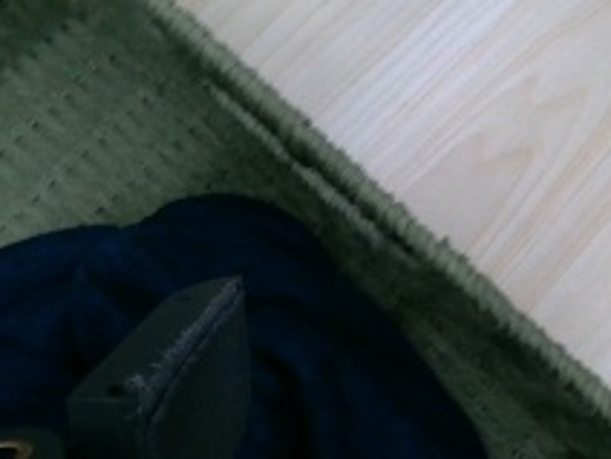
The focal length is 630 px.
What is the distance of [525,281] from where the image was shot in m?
0.264

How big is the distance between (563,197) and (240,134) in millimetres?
145

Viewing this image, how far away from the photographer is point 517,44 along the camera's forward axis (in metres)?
0.293

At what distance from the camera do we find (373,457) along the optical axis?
0.196m

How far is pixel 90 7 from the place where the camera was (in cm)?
30.6

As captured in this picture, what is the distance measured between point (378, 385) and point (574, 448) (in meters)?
0.093

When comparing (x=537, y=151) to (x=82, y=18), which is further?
(x=82, y=18)

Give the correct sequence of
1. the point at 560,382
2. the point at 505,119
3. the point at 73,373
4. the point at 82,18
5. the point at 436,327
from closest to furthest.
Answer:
the point at 560,382 < the point at 73,373 < the point at 436,327 < the point at 505,119 < the point at 82,18

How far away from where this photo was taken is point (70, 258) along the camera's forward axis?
21.8cm

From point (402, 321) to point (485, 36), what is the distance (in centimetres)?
14.3

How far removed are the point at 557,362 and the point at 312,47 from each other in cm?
21.1

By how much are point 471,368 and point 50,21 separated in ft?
0.822

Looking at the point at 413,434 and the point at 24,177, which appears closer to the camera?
the point at 413,434

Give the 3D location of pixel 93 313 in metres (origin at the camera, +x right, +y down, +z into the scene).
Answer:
(-0.063, 0.026, 0.201)

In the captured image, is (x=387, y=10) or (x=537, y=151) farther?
(x=387, y=10)

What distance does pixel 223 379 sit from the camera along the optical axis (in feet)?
0.296

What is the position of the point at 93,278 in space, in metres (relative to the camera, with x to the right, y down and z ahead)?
(-0.065, 0.016, 0.207)

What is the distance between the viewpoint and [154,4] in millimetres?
181

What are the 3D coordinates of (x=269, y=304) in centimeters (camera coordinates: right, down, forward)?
(-1.2, 2.6, 22.3)

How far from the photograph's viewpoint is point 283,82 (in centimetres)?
30.4

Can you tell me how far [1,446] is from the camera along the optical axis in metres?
0.071

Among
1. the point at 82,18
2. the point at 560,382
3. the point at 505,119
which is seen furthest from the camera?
the point at 82,18
